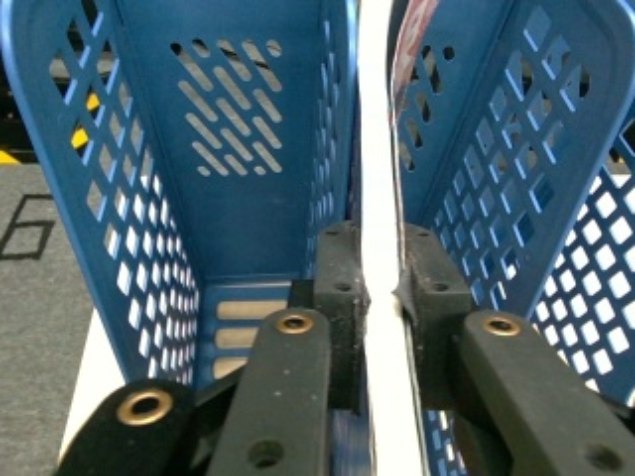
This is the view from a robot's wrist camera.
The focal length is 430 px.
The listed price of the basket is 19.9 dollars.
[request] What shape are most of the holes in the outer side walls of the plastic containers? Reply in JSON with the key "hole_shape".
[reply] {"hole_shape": "diamond"}
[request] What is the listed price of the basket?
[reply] 19.9 dollars
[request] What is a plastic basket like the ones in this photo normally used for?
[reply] It is normally used for holding, storing or carrying items.
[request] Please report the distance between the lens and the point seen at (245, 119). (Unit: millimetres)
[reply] Approximately 229 millimetres.
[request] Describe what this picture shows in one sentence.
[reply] A dark robot gripper holds a thin, pale item upright in front of blue plastic baskets with perforated walls.
